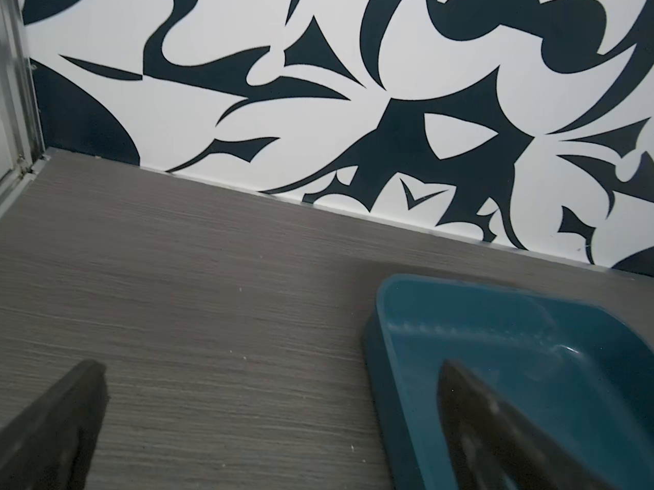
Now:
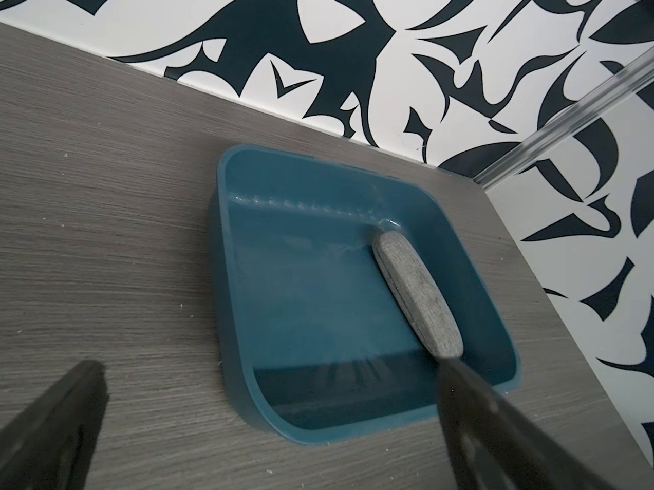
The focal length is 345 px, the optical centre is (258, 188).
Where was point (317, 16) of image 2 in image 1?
[446, 136]
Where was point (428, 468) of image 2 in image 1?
out of view
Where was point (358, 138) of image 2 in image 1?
[500, 242]
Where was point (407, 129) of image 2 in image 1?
[562, 229]
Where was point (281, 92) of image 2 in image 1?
[411, 205]
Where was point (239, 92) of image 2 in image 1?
[369, 208]
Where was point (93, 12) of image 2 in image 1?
[249, 160]
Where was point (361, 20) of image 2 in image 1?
[493, 133]
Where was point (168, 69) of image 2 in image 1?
[306, 196]
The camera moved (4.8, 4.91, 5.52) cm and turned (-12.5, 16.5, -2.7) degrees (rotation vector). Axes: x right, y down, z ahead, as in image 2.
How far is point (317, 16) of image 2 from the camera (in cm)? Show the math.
Match in image 1: (446, 136)
Lens distortion: small, but non-square pixels can throw off triangulation
Depth by eye: about 48.9 cm
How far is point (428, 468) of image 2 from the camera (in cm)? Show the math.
Match in image 1: out of view, so can't triangulate
Depth by eye: about 33.8 cm
